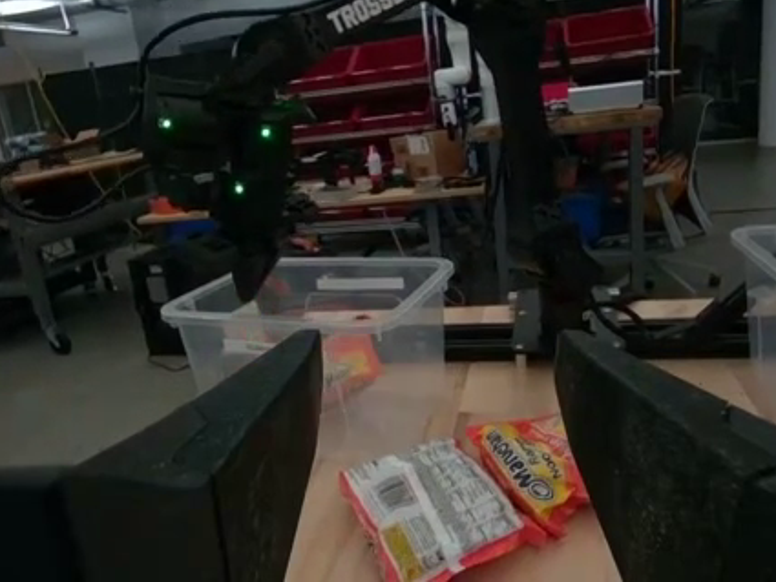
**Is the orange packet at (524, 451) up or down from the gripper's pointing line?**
Down.

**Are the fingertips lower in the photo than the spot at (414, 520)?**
No.

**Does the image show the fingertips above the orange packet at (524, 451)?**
Yes.

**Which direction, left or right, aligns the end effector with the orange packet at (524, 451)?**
Right.

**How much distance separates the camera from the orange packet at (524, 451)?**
Approx. 18.5 inches.

